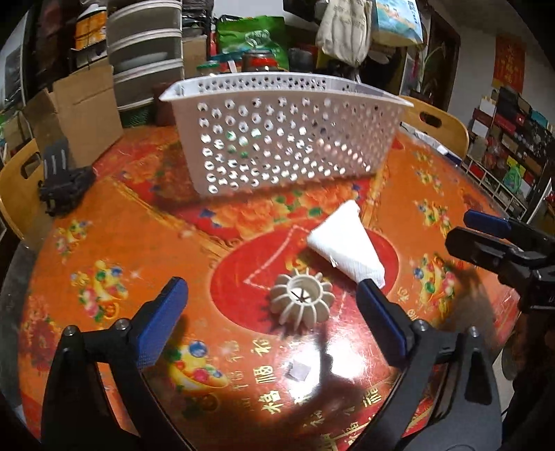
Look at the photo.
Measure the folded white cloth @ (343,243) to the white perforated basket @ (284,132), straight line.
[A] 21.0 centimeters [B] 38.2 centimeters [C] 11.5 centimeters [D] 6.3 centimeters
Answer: [C]
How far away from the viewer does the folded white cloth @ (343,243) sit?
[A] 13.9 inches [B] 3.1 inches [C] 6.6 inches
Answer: [C]
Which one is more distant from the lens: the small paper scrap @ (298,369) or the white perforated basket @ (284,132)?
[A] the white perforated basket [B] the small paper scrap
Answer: [A]
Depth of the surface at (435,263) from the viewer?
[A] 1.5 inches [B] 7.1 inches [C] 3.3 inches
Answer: [B]
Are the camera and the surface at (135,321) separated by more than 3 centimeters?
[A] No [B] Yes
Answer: [B]
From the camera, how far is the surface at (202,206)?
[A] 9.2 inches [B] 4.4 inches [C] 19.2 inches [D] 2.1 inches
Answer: [A]
